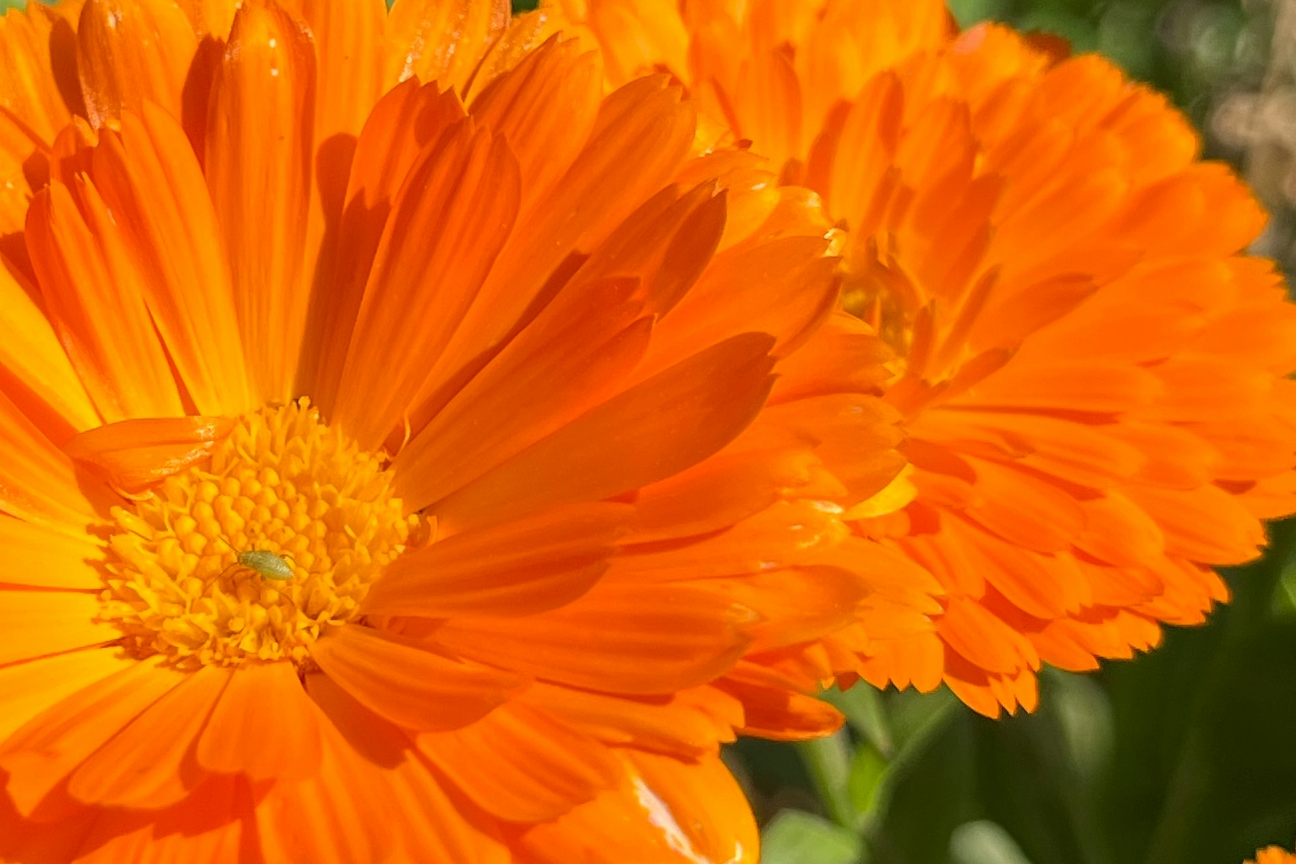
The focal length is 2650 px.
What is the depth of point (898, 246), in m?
0.15
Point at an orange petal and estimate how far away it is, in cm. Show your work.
Pixel: (412, 681)
Endpoints: (315, 653), (501, 704)
Size in pixels = sqrt((501 - 315)**2 + (704 - 653)**2) = 193 px
True size ~ 1.0 cm
Distance from the camera = focal length * true size / size in pixels = 2650 * 1.0 / 193 = 13.7 cm
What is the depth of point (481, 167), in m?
0.14
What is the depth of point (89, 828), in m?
0.13
